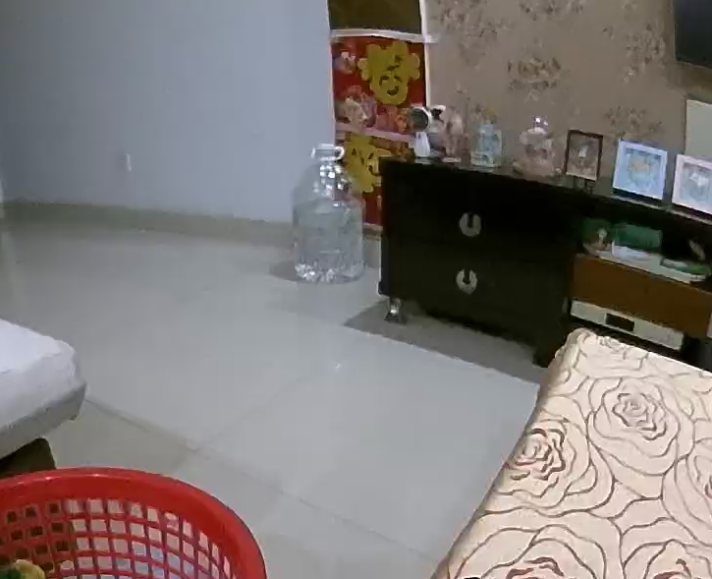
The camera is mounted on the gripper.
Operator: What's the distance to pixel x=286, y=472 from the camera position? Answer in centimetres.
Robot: 105 centimetres.
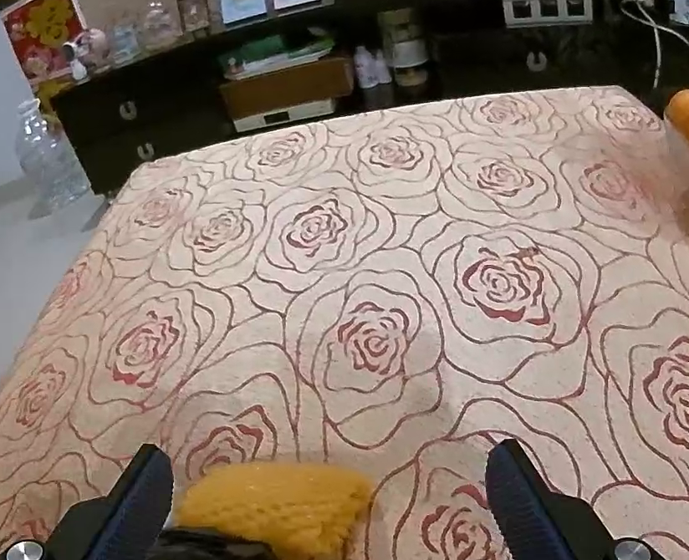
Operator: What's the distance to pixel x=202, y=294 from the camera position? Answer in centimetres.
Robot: 40 centimetres.
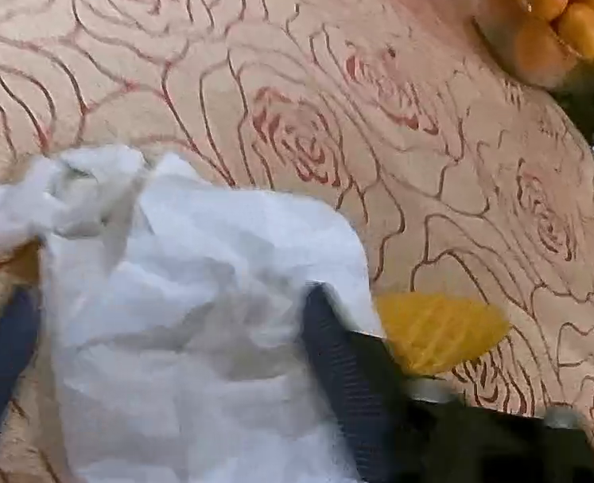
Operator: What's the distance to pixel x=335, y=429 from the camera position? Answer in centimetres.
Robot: 11 centimetres.
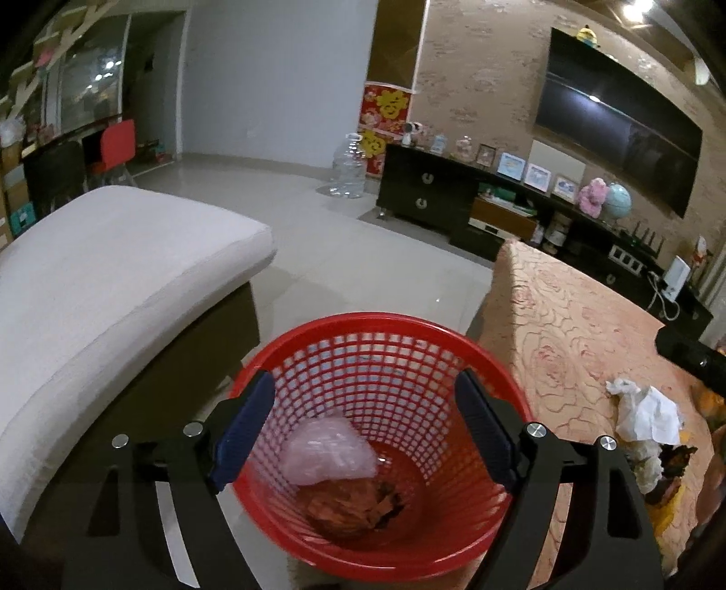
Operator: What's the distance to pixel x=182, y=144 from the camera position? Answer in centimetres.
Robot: 250 centimetres.
